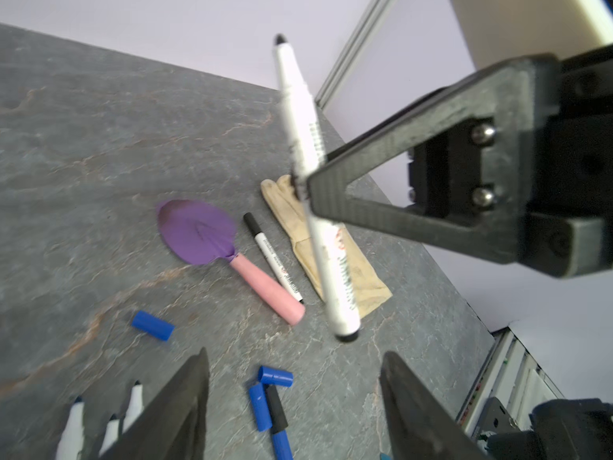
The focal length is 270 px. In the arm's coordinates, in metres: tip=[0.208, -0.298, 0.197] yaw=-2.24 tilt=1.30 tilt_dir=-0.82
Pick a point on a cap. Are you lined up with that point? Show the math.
Cap: pixel (145, 322)
Spot straight below the gripper: (173, 450)
Offset right in the image ≈ -0.050 m
Offset up in the image ≈ 0.079 m
Image right, in the arm's axes = (cos(yaw), sin(yaw)) = (cos(-2.24), sin(-2.24)) = (-0.620, -0.784)
Image up, in the arm's axes = (-sin(yaw), cos(yaw)) = (0.784, -0.620)
Move = offset right × image right + offset up × image up = -0.050 × (-0.620, -0.784) + 0.079 × (0.784, -0.620) = (0.093, -0.010) m
Target = tip + move = (0.208, -0.298) + (0.093, -0.010) = (0.301, -0.308) m
Length of the move = √(0.093² + (-0.010)²) = 0.094 m
Lined up (within 0.02 m)? 0.094 ≥ 0.02, so no
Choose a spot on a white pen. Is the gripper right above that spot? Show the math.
White pen: pixel (298, 108)
Spot straight below the gripper: (173, 450)
Offset right in the image ≈ -0.024 m, ignoring height (the point only appears right of the landing spot because of the viewpoint)
Offset up in the image ≈ 0.069 m
Image right, in the arm's axes = (cos(yaw), sin(yaw)) = (cos(-2.24), sin(-2.24)) = (-0.620, -0.784)
Image up, in the arm's axes = (-sin(yaw), cos(yaw)) = (0.784, -0.620)
Move = offset right × image right + offset up × image up = -0.024 × (-0.620, -0.784) + 0.069 × (0.784, -0.620) = (0.069, -0.024) m
Target = tip + move = (0.208, -0.298) + (0.069, -0.024) = (0.277, -0.322) m
Length of the move = √(0.069² + (-0.024)²) = 0.073 m
Lined up (within 0.02 m)? 0.073 ≥ 0.02, so no
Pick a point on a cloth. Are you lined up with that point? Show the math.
Cloth: pixel (372, 290)
Spot straight below the gripper: (173, 450)
Offset right in the image ≈ 0.240 m
Offset up in the image ≈ 0.191 m
Image right, in the arm's axes = (cos(yaw), sin(yaw)) = (cos(-2.24), sin(-2.24)) = (-0.620, -0.784)
Image up, in the arm's axes = (-sin(yaw), cos(yaw)) = (0.784, -0.620)
Move = offset right × image right + offset up × image up = 0.240 × (-0.620, -0.784) + 0.191 × (0.784, -0.620) = (0.001, -0.307) m
Target = tip + move = (0.208, -0.298) + (0.001, -0.307) = (0.209, -0.605) m
Length of the move = √(0.001² + (-0.307)²) = 0.307 m
Lined up (within 0.02 m)? 0.307 ≥ 0.02, so no
